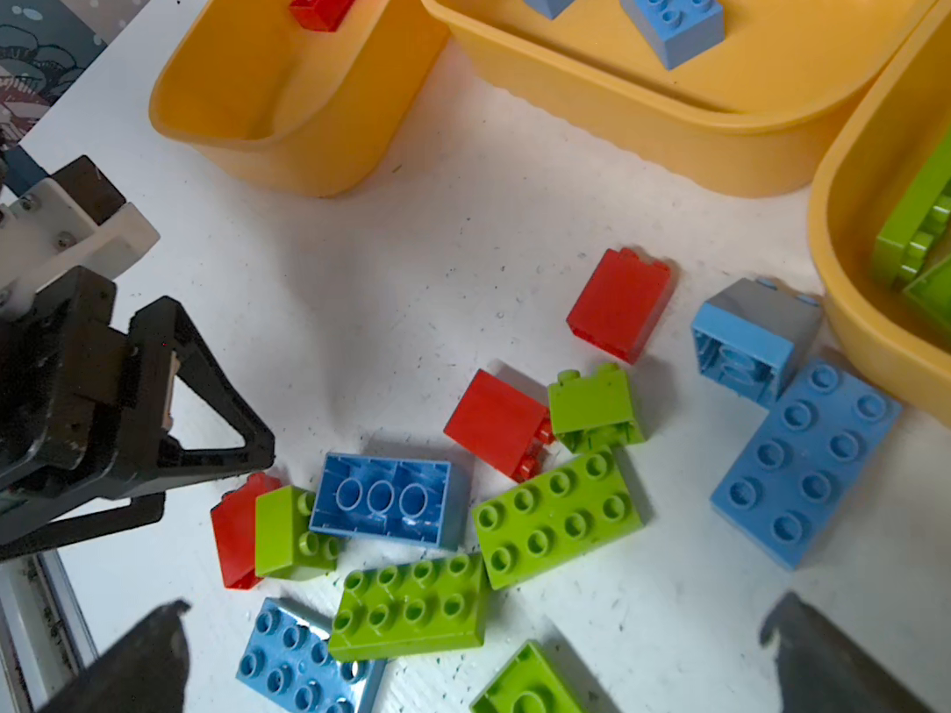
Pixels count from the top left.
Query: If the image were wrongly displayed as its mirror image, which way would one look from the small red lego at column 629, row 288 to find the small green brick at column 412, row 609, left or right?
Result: right
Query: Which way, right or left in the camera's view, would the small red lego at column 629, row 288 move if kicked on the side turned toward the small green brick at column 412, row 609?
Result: right
